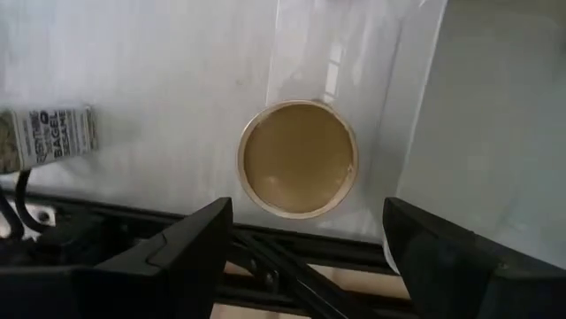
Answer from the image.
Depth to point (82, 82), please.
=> That's 247 mm.
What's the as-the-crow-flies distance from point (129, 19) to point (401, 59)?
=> It comes to 228 mm.
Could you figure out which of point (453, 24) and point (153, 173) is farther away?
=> Point (153, 173) is further.
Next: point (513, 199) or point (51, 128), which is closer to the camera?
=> Point (51, 128) is in front.
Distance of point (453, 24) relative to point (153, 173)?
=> Around 286 mm, point to point.
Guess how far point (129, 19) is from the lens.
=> It's roughly 234 mm from the lens.
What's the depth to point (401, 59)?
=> Point (401, 59) sits about 236 mm away.
